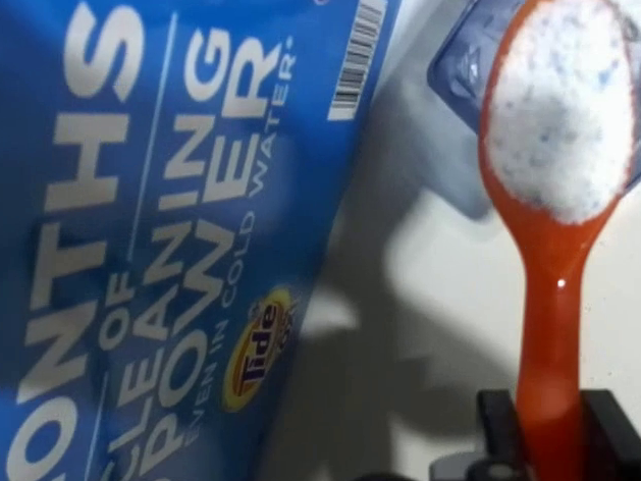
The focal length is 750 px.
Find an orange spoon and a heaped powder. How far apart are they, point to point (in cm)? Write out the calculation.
Orange spoon: pixel (553, 243), depth ≈ 16.0 cm
Heaped powder: pixel (557, 143), depth ≈ 15.4 cm
Difference across the image ≈ 2.0 cm
Depth difference = 16.0 - 15.4 = 0.6 cm
Total distance = √(difference across the image² + depth difference²) = √(2.0² + 0.6²) = 2.1 cm
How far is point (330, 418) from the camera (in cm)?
31.0
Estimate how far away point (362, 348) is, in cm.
29.7
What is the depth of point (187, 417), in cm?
22.1
